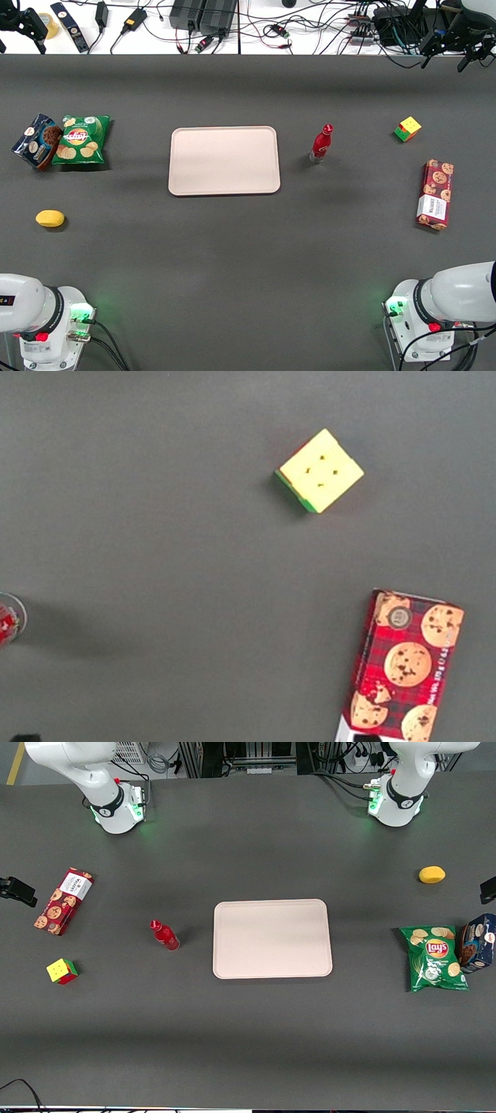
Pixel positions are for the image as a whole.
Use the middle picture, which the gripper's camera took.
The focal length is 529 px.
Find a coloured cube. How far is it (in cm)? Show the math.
Position in the image: (320, 471)
Edge pixels: (295, 495), (344, 450)
Size in pixels = √((344 - 295)² + (495 - 450)²) = 67 px
True size ≈ 6.2 cm
Distance = focal length × true size / size in pixels = 529 × 6.2 / 67 = 49.0 cm
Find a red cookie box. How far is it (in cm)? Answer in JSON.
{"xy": [393, 700], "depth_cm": 54.1}
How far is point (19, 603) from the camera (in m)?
0.557
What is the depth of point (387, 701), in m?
0.541
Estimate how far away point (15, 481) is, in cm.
53.9
